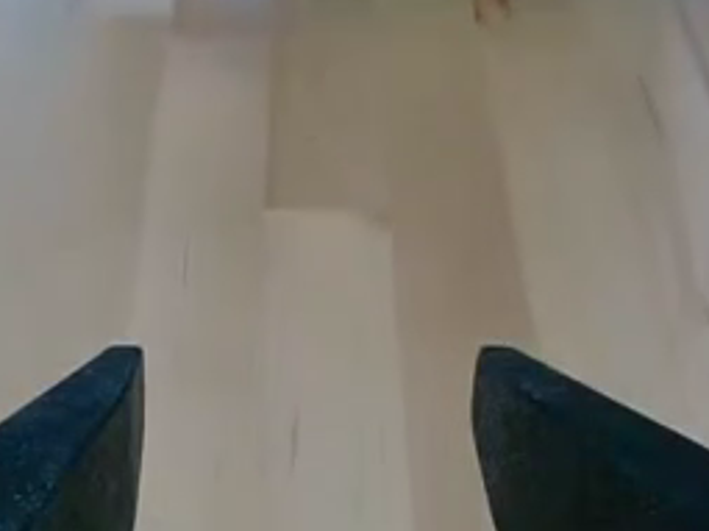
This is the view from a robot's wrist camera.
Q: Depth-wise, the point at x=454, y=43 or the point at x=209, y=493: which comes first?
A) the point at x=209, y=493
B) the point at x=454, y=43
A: A) the point at x=209, y=493
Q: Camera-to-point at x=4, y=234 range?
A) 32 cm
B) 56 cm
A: A) 32 cm
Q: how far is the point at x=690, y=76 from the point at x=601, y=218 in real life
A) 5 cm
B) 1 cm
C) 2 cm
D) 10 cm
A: D) 10 cm
